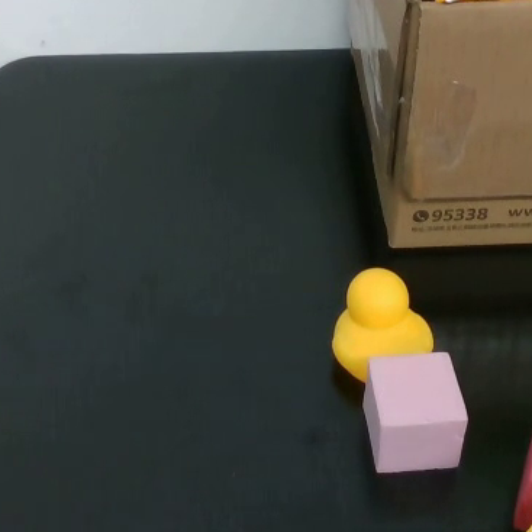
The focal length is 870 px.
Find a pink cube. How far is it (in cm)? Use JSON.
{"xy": [413, 399], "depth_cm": 37.5}
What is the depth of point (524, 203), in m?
0.474
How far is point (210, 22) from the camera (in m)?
0.637
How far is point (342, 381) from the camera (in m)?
0.418
